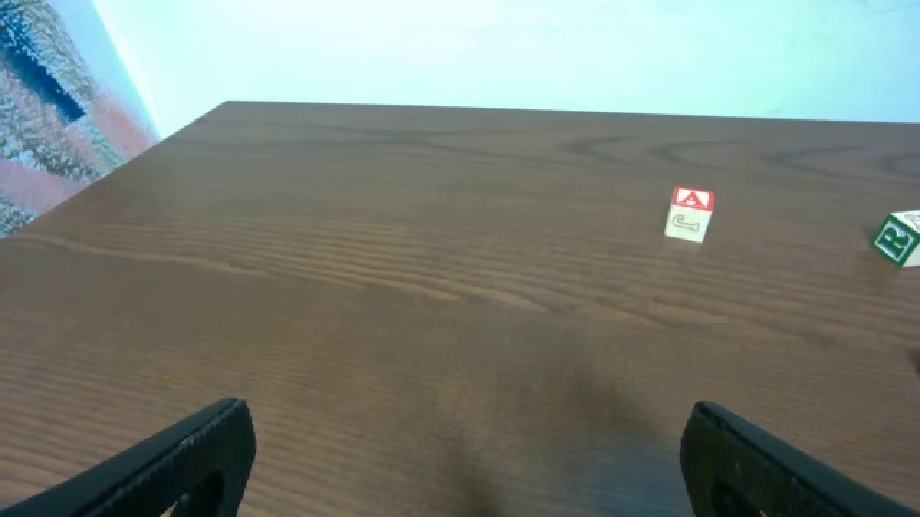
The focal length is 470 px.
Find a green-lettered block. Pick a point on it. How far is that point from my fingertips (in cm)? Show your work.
Where the fingertips would meet: pixel (458, 424), depth: about 9.5 cm
Green-lettered block: pixel (897, 236), depth: about 33.3 cm
Ahead = object depth - fingertip depth = 33.3 - 9.5 = 23.8 cm
Right of the fingertips: about 31.4 cm
Down from the fingertips: about -5.0 cm
Straight-line distance = sqrt(ahead^2 + right^2 + down^2) = sqrt(23.8^2 + 31.4^2 + (-5.0)^2) = 39.7 cm
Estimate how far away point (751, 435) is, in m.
0.076
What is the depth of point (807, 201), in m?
0.403
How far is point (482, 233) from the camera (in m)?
0.399
